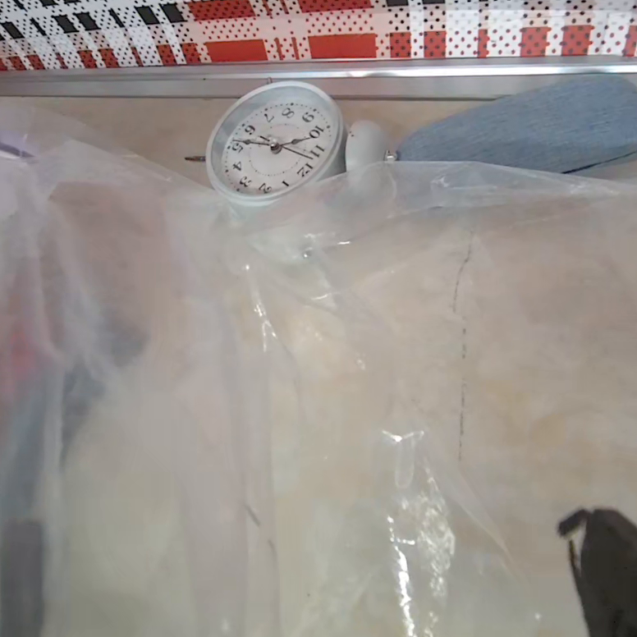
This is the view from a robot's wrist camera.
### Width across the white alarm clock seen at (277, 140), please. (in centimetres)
That'd be about 10.6 cm.

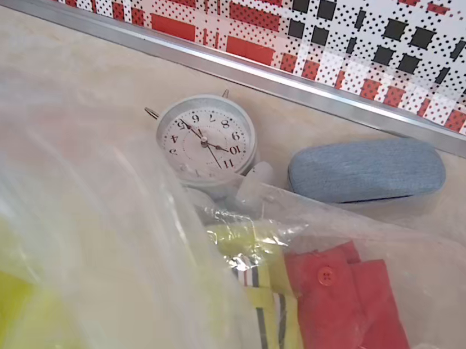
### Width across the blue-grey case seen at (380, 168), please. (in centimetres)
That'd be about 6.7 cm.

